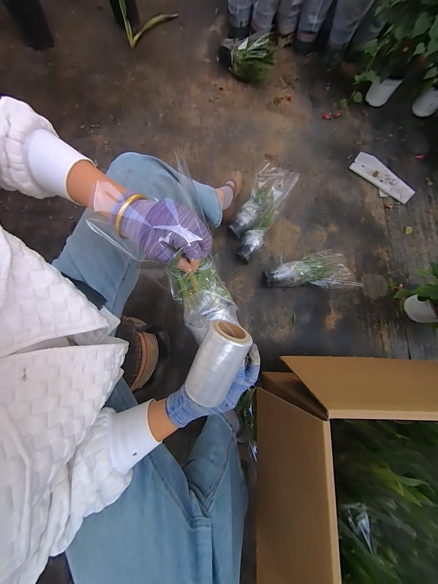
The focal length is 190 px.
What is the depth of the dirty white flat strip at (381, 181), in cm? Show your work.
Endpoints: (355, 158), (412, 197)
True span ≈ 32.7 cm
Span in the image = √((412 − 355)² + (197 − 158)²) = 69 px
Depth = focal length × true span ÷ span in the image = 190 × 32.7 ÷ 69 = 90.0 cm
